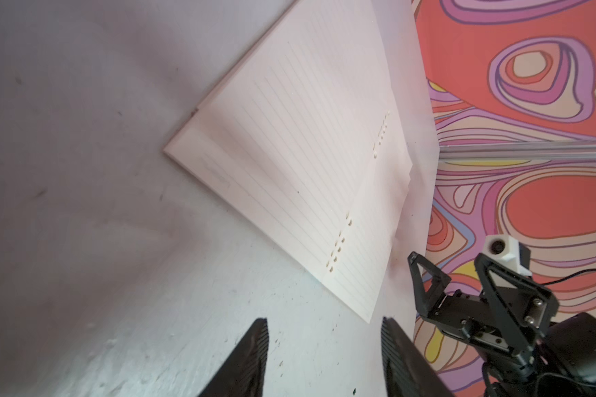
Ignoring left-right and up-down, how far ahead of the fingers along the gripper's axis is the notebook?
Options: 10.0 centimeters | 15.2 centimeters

10.0 centimeters

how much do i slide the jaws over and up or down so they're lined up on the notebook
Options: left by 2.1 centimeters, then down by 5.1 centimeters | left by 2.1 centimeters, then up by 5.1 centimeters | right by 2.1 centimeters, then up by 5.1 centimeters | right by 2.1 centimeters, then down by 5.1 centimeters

left by 2.1 centimeters, then up by 5.1 centimeters

